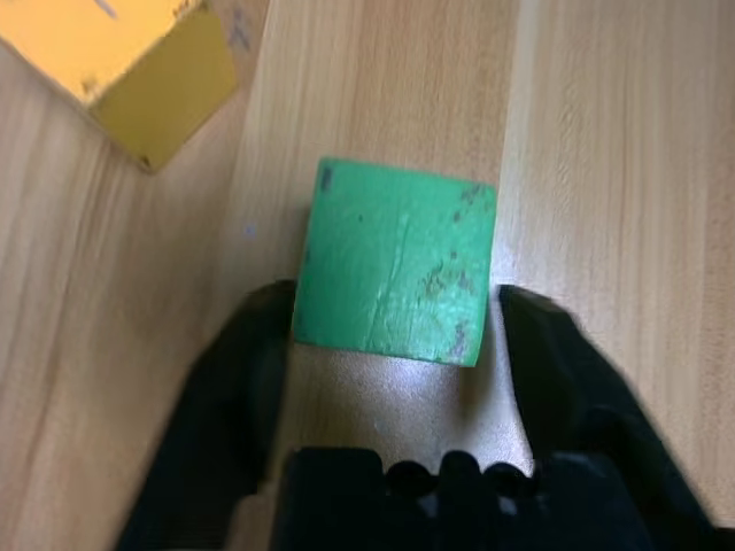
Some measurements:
Question: The spot at pixel (35, 20) or the spot at pixel (20, 129): which one is farther away from the camera?
Answer: The spot at pixel (20, 129).

Question: How far is the spot at pixel (487, 448) from me, looking through this camera?
Answer: About 5.0 inches.

Question: Guess how far the spot at pixel (495, 164) is from the lens.
Answer: About 5.5 inches.

Question: What distance separates the spot at pixel (95, 172) from the camera?
Answer: About 5.1 inches.

Question: Please report the distance between the lens and the spot at pixel (31, 94).
Answer: About 5.2 inches.

Question: Compute the depth of the spot at pixel (633, 155) in camera coordinates.
Answer: About 5.6 inches.

